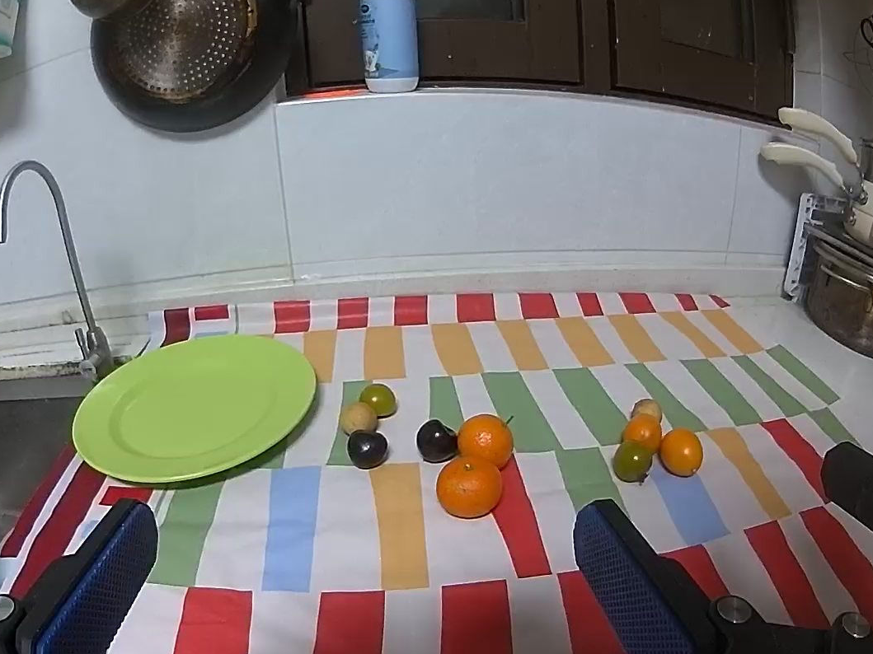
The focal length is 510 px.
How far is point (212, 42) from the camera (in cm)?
40.3
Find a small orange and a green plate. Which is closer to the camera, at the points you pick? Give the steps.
Small orange: pixel (469, 484), depth ≈ 29.7 cm
Green plate: pixel (190, 410), depth ≈ 42.2 cm
Depths: 29.7 < 42.2
Closer to the camera: small orange
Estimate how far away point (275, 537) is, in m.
0.30
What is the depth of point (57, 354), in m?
0.56
